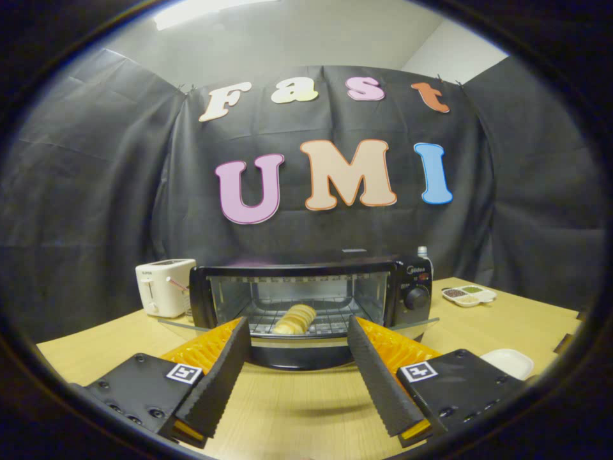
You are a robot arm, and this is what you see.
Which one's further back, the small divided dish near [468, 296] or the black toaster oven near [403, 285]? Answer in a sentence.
In this photo, of the small divided dish near [468, 296] and the black toaster oven near [403, 285], the more distant one is the small divided dish.
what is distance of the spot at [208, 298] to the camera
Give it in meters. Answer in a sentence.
Seen from the camera, the spot at [208, 298] lies at a depth of 0.25 meters.
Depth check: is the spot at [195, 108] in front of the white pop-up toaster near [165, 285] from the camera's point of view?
No.
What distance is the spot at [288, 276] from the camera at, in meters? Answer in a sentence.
Measured from the camera, the spot at [288, 276] is 0.25 meters away.
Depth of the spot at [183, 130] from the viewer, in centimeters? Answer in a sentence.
From the lens, the spot at [183, 130] is about 82 centimeters away.
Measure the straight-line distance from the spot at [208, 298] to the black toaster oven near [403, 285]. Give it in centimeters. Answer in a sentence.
The distance separating the spot at [208, 298] and the black toaster oven near [403, 285] is roughly 26 centimeters.
